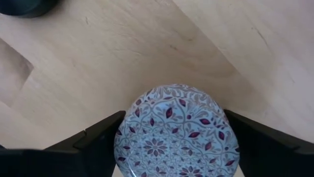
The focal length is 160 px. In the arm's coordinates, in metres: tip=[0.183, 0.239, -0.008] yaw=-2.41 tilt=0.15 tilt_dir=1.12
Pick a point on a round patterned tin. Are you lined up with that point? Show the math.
Round patterned tin: at (176, 132)
Where the gripper would land: (173, 116)
Error right in the picture: about 0.004 m
Error up in the picture: about 0.013 m (measured parallel to the ground, though from here the point appears below the landing spot)
Picture right, in the arm's axes = (cos(yaw), sin(yaw)) = (cos(-2.41), sin(-2.41)) = (-0.744, -0.668)
Picture up, in the arm's axes = (-sin(yaw), cos(yaw)) = (0.668, -0.744)
Move = error right * picture right + error up * picture up = 0.004 * (-0.744, -0.668) + 0.013 * (0.668, -0.744) = (0.006, -0.012) m
Target = tip + move = (0.183, 0.239) + (0.006, -0.012) = (0.189, 0.227) m
Length of the move = sqrt(0.006^2 + (-0.012)^2) = 0.013 m
Lined up (within 0.02 m)? 0.013 < 0.02, so yes
